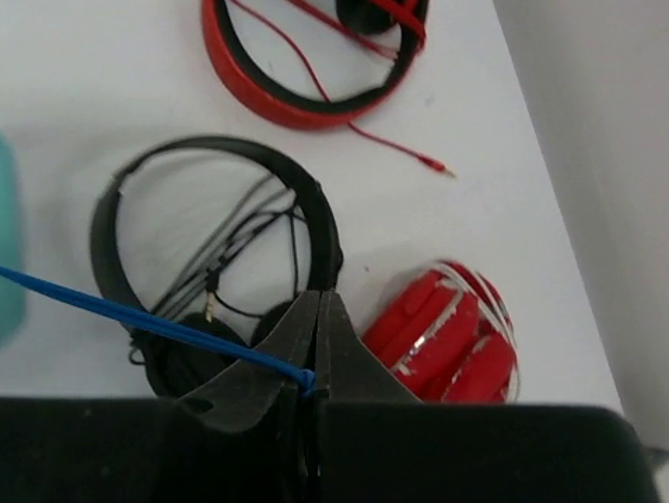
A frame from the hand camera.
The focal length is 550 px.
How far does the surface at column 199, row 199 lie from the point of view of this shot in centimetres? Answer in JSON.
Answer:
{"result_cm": 36.5}
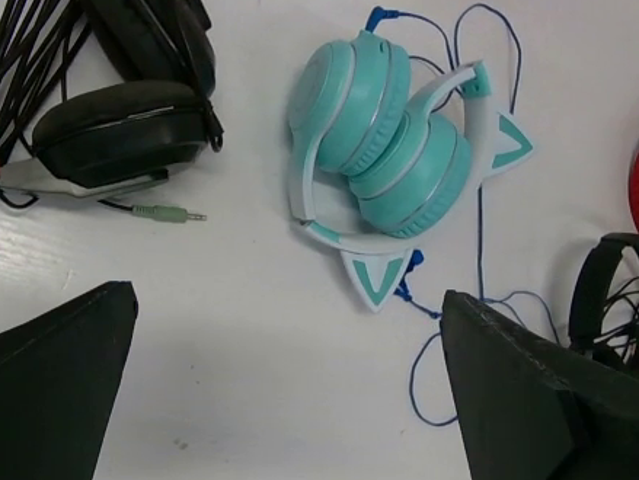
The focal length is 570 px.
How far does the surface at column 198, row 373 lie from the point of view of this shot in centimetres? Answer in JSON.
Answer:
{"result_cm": 34.6}
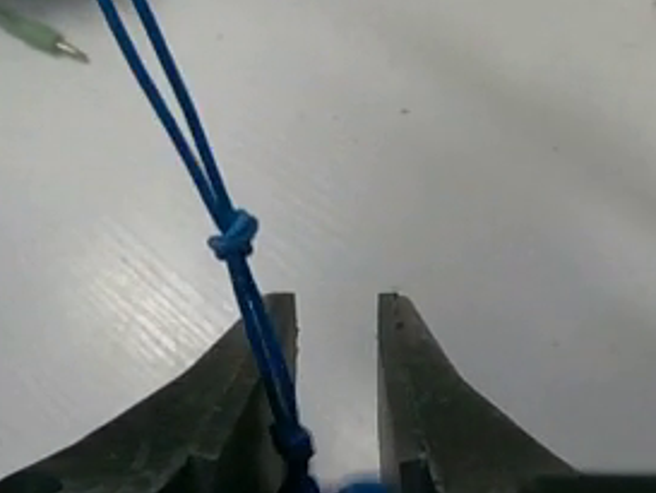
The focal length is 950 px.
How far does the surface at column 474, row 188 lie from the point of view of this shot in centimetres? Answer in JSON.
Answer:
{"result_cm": 35.7}
